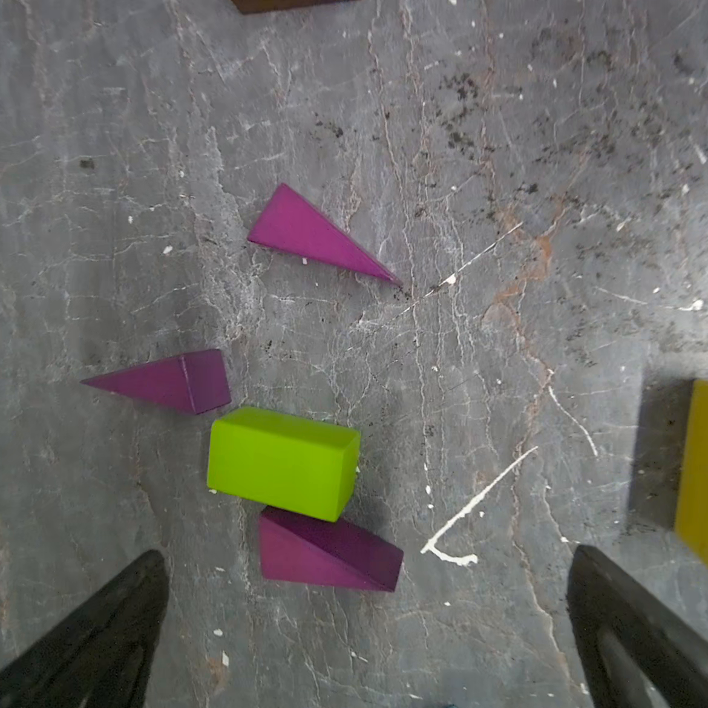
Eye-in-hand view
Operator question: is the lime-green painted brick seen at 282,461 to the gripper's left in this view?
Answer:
Yes.
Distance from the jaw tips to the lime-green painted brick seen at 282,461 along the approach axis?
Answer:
0.068 m.
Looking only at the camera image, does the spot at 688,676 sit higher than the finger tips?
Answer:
No.
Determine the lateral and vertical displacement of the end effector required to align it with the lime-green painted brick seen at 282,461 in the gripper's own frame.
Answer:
0.036 m to the left / 0.027 m down.
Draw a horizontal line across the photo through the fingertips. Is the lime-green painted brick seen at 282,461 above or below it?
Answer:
Above.
